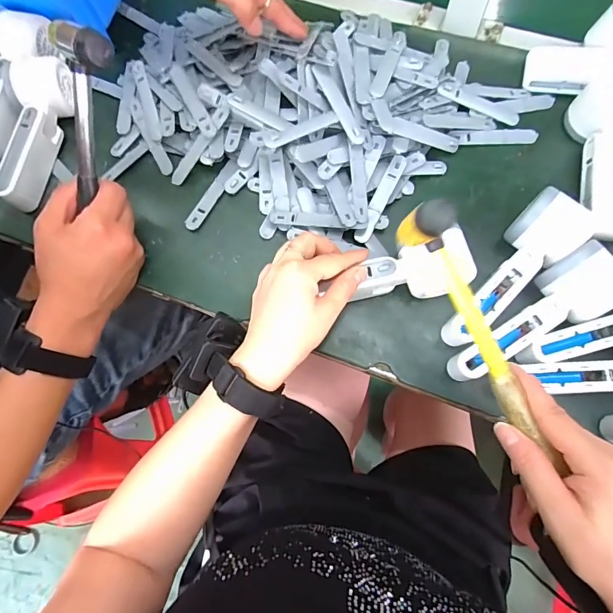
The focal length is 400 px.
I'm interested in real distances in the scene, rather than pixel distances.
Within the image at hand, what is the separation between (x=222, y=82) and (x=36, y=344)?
314 mm

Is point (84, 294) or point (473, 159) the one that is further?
point (473, 159)

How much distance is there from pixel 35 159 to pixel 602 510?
55.7cm

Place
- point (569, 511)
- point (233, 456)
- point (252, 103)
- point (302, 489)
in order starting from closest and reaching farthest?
1. point (569, 511)
2. point (233, 456)
3. point (252, 103)
4. point (302, 489)

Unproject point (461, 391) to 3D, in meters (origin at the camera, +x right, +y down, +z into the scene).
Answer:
(0.139, 0.076, 0.356)

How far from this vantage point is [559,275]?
1.113 feet

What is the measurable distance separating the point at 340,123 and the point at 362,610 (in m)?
0.378

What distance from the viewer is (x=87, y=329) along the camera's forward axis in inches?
14.28

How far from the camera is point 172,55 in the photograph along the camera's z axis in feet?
1.460

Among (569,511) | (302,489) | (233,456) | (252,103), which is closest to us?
(569,511)

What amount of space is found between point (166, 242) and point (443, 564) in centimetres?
45.1

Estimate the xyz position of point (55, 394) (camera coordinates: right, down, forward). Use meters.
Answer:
(-0.222, 0.078, 0.351)

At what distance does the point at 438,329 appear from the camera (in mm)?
369

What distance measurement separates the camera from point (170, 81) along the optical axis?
0.428 m

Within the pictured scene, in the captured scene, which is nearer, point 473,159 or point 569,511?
point 569,511

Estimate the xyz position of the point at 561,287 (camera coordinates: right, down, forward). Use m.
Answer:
(0.217, -0.016, 0.338)

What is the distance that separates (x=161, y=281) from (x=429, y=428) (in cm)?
41.9

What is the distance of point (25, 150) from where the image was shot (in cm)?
40.5

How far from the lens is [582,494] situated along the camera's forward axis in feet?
0.763

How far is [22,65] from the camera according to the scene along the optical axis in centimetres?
42.0

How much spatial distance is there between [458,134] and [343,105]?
13.3 cm

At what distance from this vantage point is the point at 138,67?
1.441 feet

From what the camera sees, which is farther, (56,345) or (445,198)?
(445,198)
